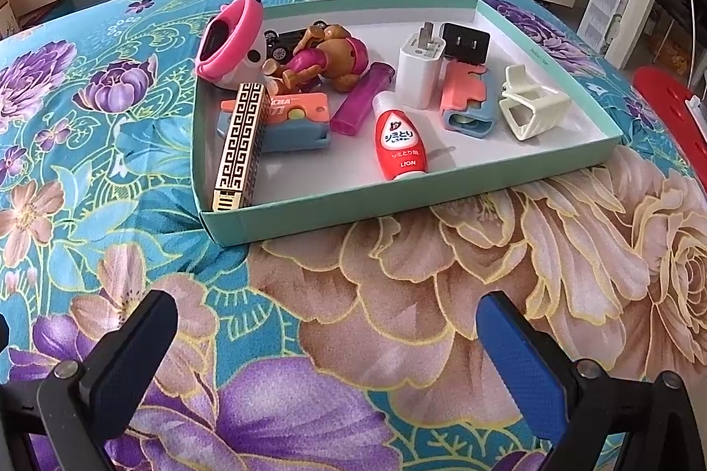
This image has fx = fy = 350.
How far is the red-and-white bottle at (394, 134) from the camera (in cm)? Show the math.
Physical span ≈ 2.6 cm
Endpoints: (375, 139), (417, 129)
Span in pixels = sqrt((417 - 375)^2 + (139 - 129)^2) = 43 px
Depth = focal length * physical span / span in pixels = 350 * 2.6 / 43 = 21.2 cm
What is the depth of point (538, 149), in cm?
22.1
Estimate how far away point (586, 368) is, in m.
0.06
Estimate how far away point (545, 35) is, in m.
0.34
